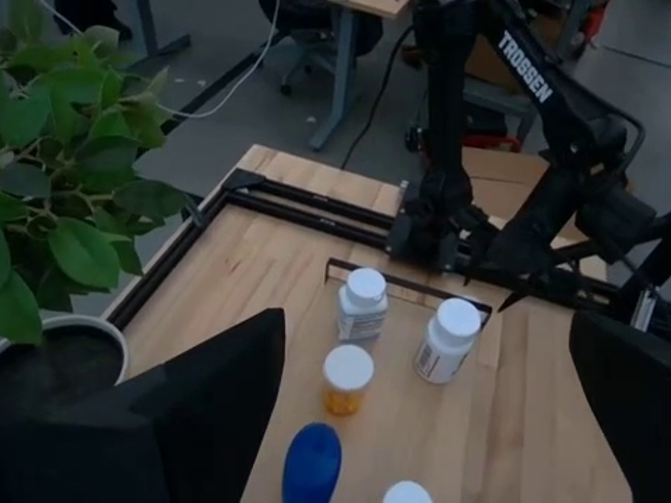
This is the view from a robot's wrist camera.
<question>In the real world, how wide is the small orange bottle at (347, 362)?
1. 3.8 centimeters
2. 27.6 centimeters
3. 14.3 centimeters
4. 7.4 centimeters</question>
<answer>1</answer>
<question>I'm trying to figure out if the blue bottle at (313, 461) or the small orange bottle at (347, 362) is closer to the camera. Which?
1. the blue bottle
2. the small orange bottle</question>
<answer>1</answer>
